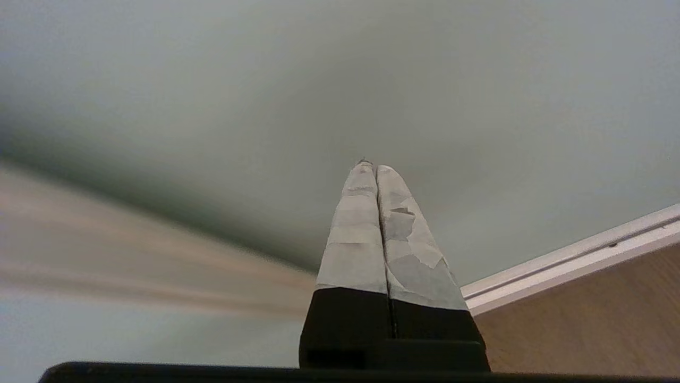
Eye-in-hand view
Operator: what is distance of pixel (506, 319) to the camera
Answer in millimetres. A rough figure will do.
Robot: 747 millimetres
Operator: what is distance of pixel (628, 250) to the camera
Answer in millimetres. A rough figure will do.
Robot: 664 millimetres
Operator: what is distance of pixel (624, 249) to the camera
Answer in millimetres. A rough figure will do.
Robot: 664 millimetres
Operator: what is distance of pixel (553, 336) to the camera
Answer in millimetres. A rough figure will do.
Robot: 706 millimetres
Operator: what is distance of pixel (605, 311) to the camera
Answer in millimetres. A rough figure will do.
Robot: 693 millimetres
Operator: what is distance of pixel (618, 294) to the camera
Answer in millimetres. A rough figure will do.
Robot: 697 millimetres
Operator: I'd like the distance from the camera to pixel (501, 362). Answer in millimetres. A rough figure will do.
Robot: 716 millimetres
